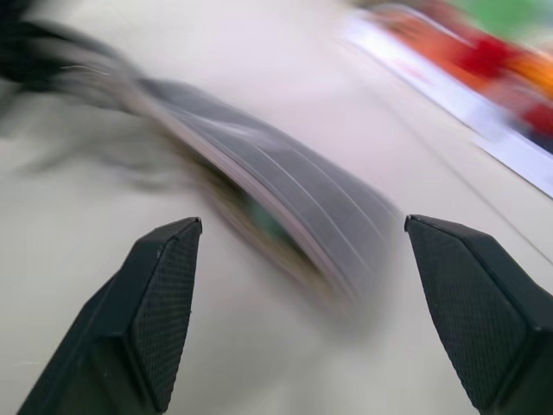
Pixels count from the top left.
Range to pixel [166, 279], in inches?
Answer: 2.8 in
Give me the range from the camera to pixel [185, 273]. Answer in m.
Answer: 0.085 m
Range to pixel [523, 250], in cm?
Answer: 24.8 cm
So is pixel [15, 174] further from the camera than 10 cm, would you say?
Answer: Yes
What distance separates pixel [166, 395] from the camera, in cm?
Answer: 7.0 cm
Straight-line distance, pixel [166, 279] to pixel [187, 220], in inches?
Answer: 1.2 in
